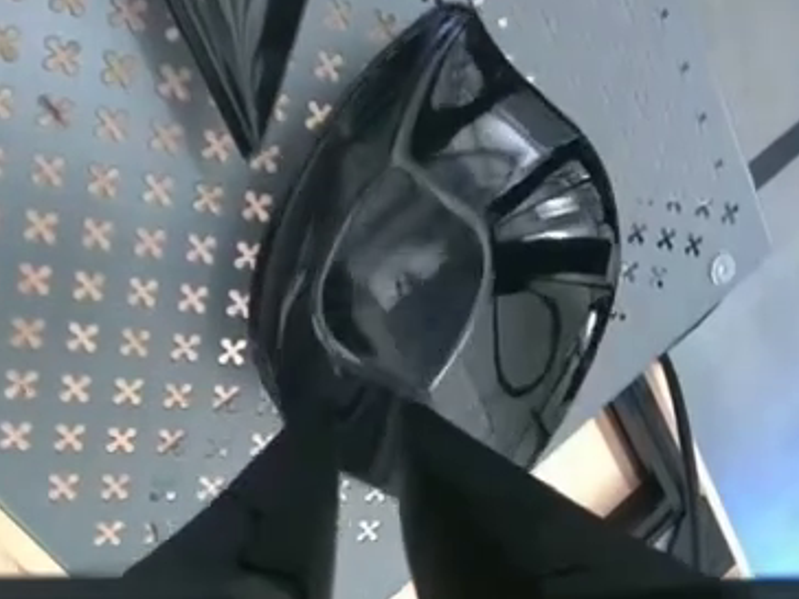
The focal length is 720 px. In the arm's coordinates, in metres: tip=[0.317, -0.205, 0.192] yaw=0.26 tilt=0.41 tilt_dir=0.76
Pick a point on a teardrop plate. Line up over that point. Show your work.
Teardrop plate: pixel (442, 240)
Going straight down, the gripper lands at: (277, 369)
Offset right in the image ≈ 0.034 m
Offset up in the image ≈ 0.026 m
Image right, in the arm's axes = (cos(yaw), sin(yaw)) = (cos(0.26), sin(0.26)) = (0.966, 0.257)
Image up, in the arm's axes = (-sin(yaw), cos(yaw)) = (-0.257, 0.966)
Move = offset right * image right + offset up * image up = 0.034 * (0.966, 0.257) + 0.026 * (-0.257, 0.966) = (0.026, 0.034) m
Target = tip + move = (0.317, -0.205) + (0.026, 0.034) = (0.343, -0.171) m
Length of the move = sqrt(0.026^2 + 0.034^2) = 0.043 m
Already lined up (within 0.02 m)? 0.043 >= 0.02, so no
